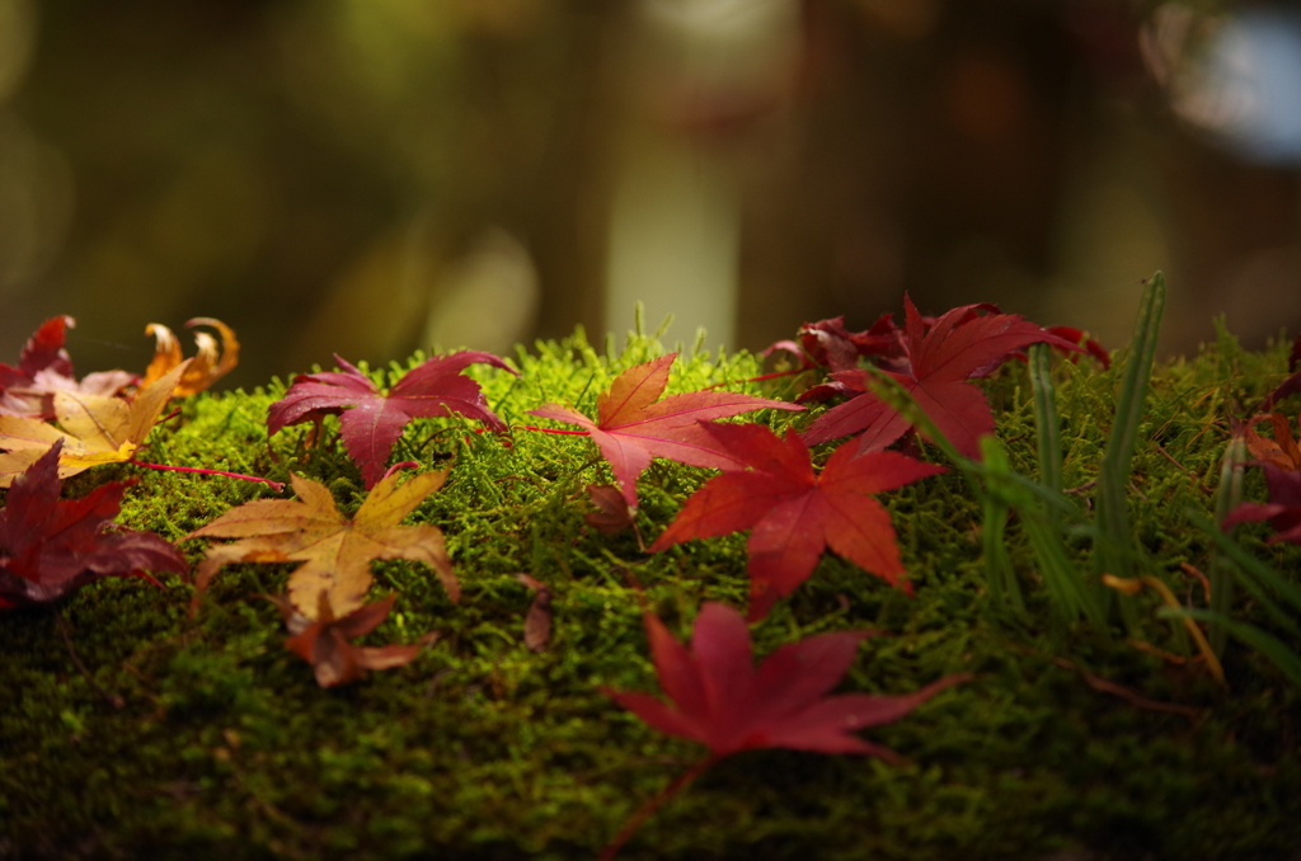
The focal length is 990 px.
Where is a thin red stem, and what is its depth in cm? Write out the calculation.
Location: (201, 471)
Endpoints: (131, 462), (283, 484)
Span in pixels = √((283 − 131)² + (484 − 462)²) = 154 px
Physical span ≈ 3.4 cm
Depth = focal length × physical span ÷ span in pixels = 990 × 3.4 ÷ 154 = 21.9 cm
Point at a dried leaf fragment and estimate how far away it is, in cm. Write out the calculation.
Location: (337, 636)
Endpoints: (285, 626), (436, 639)
Span in pixels = √((436 − 285)² + (639 − 626)²) = 152 px
Physical span ≈ 2.5 cm
Depth = focal length × physical span ÷ span in pixels = 990 × 2.5 ÷ 152 = 16.3 cm
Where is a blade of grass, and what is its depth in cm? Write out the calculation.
Location: (1125, 448)
Endpoints: (1103, 605), (1158, 272)
Span in pixels = √((1158 − 1103)² + (605 − 272)²) = 338 px
Physical span ≈ 5.7 cm
Depth = focal length × physical span ÷ span in pixels = 990 × 5.7 ÷ 338 = 16.7 cm
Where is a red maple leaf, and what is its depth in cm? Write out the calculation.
Location: (935, 380)
Endpoints: (806, 442), (1037, 325)
Span in pixels = √((1037 − 806)² + (442 − 325)²) = 259 px
Physical span ≈ 5.0 cm
Depth = focal length × physical span ÷ span in pixels = 990 × 5.0 ÷ 259 = 19.1 cm
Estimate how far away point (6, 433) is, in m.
0.220
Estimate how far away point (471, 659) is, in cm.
16.8
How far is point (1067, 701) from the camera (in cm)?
15.5
